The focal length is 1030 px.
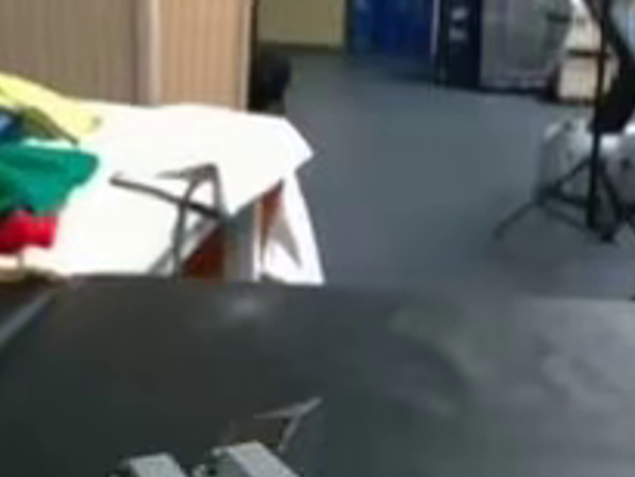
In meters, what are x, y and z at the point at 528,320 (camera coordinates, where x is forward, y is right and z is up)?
(0.617, 0.130, -0.050)

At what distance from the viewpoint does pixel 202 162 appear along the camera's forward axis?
3.285ft

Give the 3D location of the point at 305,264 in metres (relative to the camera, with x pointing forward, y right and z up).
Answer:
(1.307, -0.010, -0.032)

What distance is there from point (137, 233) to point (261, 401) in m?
0.32

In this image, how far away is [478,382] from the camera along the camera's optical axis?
539mm

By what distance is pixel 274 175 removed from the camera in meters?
1.13

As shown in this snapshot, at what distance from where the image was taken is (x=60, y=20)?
2283 millimetres

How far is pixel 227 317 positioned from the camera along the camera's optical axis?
2.091 ft

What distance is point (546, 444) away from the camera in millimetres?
471

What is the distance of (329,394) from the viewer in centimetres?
52.9

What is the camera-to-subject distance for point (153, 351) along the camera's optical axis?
589mm

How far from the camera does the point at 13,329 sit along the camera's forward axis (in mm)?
623

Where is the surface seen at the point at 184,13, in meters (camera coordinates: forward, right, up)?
(2.508, -0.310, 0.540)
